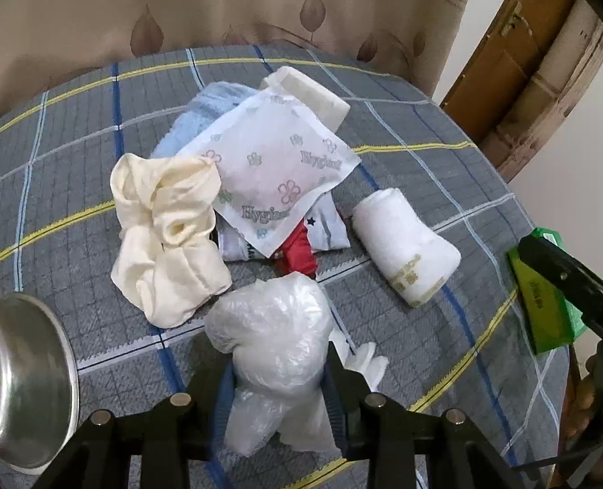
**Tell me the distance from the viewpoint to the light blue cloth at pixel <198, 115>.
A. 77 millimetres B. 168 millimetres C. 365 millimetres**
B

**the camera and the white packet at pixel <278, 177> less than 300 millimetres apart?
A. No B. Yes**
B

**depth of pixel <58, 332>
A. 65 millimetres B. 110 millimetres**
B

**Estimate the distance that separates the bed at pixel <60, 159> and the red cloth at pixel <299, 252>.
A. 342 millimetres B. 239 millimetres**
B

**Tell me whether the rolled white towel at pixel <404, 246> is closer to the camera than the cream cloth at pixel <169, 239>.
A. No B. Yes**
A

